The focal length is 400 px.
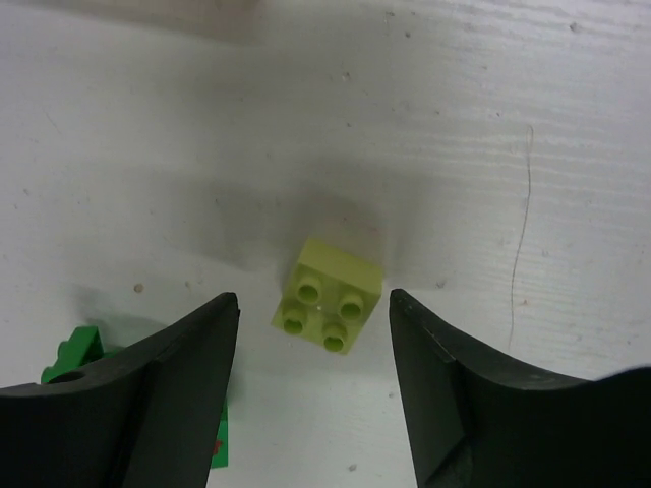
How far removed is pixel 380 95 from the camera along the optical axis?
126mm

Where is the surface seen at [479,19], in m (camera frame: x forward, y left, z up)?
(0.113, -0.043, 0.064)

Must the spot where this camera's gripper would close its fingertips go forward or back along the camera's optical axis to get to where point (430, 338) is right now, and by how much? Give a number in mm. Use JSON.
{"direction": "back", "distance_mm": 54}

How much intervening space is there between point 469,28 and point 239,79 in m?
0.072

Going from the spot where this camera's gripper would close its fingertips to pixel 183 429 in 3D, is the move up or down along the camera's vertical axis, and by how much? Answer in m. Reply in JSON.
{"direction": "down", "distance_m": 0.023}

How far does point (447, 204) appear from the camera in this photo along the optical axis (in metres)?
0.140

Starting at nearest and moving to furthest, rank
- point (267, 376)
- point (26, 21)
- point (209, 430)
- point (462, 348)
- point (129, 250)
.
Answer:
point (462, 348) → point (209, 430) → point (26, 21) → point (129, 250) → point (267, 376)

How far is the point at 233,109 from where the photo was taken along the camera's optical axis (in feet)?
0.443

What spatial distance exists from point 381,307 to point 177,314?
9.2cm

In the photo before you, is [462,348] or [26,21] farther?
[26,21]

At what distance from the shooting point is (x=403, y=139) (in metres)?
0.132

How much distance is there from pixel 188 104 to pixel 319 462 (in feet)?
0.619

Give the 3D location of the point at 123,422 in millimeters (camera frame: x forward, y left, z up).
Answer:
(66, 34, -29)

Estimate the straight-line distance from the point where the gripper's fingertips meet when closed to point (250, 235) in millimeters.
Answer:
35

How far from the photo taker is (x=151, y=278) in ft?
0.570

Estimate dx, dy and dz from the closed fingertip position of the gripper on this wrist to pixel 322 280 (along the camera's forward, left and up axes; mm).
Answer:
(-10, -4, 8)

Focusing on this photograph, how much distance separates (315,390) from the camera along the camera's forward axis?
0.628 ft

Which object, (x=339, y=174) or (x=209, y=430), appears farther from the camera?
(x=339, y=174)

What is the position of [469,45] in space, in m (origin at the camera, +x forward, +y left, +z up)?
(0.116, -0.041, 0.059)

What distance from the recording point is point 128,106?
0.458ft

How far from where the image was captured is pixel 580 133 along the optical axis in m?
0.123

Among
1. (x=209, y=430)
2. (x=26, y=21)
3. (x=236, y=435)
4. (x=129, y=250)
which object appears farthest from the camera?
(x=236, y=435)

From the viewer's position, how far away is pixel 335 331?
14.5 cm

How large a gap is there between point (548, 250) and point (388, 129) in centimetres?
7.2

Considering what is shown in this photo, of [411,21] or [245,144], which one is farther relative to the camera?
[245,144]

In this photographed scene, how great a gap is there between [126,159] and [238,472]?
18.5cm

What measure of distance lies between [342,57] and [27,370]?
0.229 metres
